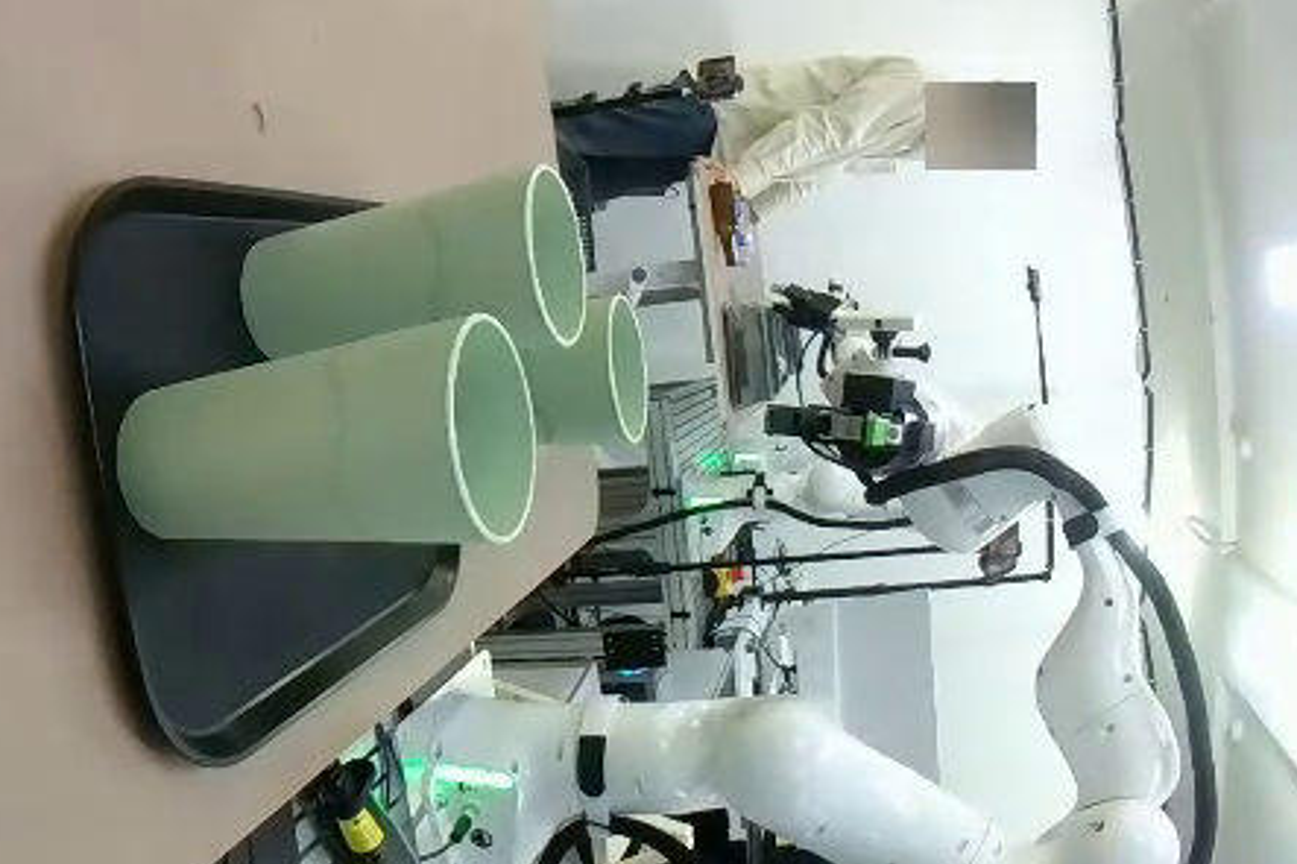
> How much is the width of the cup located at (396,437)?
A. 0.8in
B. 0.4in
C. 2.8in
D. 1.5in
C
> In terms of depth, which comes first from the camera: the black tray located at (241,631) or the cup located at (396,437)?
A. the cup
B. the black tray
A
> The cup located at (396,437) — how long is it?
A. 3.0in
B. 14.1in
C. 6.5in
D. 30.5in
C
